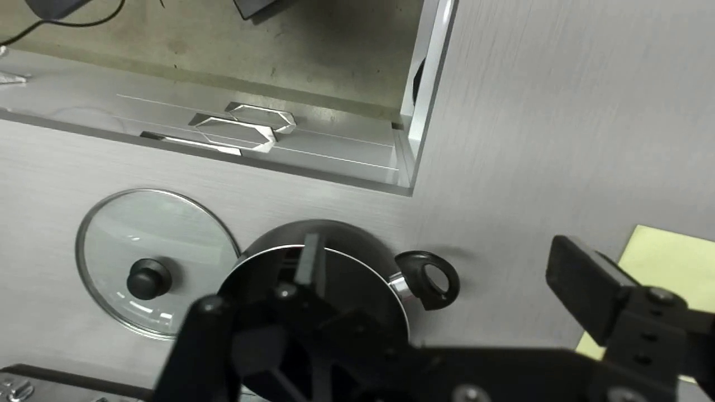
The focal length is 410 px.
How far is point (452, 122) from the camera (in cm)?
50.3
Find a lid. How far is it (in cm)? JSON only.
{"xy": [157, 249], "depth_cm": 59.1}
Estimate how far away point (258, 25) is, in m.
1.300
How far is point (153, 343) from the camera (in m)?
0.652
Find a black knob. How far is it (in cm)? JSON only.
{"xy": [149, 275], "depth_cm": 55.5}
